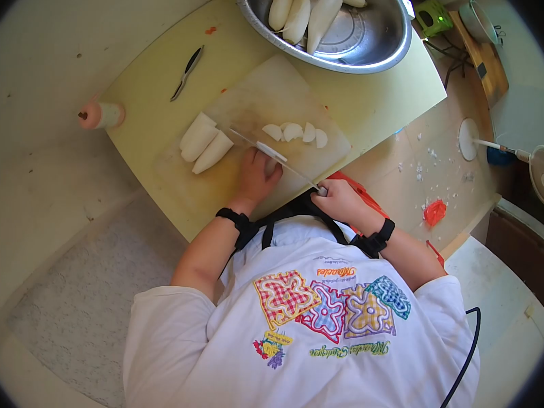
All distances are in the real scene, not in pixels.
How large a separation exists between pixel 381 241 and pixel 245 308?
0.27 meters

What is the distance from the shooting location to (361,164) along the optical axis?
1.31 metres

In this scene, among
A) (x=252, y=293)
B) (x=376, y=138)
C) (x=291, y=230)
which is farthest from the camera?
(x=376, y=138)

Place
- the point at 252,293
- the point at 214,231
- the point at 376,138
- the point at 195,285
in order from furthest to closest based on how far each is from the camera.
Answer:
the point at 376,138
the point at 214,231
the point at 195,285
the point at 252,293

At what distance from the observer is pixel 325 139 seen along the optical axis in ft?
1.58

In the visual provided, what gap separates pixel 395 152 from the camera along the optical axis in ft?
4.20

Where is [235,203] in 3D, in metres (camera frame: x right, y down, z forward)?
(-0.080, -0.001, 0.451)

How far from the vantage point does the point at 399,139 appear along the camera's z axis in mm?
1240

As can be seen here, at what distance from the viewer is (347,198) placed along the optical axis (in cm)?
37.6

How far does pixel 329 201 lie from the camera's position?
387 mm

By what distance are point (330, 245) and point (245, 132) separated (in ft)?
1.04

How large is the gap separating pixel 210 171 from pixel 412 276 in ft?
1.61

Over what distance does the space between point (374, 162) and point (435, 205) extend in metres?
0.91

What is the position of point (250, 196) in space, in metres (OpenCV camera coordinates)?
(-0.045, -0.016, 0.446)

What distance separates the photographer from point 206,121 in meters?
0.42

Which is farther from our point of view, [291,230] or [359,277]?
[291,230]

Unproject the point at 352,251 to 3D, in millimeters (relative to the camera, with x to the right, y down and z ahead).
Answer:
(143, 84, 342)

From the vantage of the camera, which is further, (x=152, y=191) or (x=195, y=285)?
(x=152, y=191)

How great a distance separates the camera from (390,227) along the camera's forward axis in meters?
0.34

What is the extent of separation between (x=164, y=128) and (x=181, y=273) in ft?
1.18

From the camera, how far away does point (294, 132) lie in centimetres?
46.4

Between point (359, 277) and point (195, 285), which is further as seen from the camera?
point (195, 285)

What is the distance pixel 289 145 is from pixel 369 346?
1.432 feet
